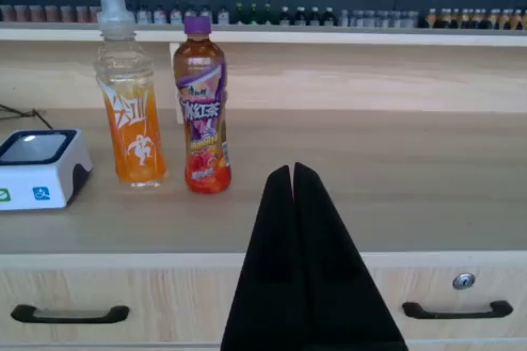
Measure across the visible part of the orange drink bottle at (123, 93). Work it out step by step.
Real size ≈ 6.0 cm
Edges: (102, 96), (154, 90)
Apparent size = √((154 − 102)² + (96 − 90)²) = 52 px
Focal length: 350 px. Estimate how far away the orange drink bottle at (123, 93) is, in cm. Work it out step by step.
Depth = focal length × real size ÷ apparent size = 350 × 6.0 ÷ 52 = 40.4 cm
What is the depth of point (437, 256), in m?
0.409
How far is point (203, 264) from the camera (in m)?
0.377
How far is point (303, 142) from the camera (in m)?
0.631
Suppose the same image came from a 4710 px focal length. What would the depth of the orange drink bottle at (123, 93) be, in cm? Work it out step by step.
Depth = focal length × real size ÷ apparent size = 4710 × 6.0 ÷ 52 = 543.5 cm
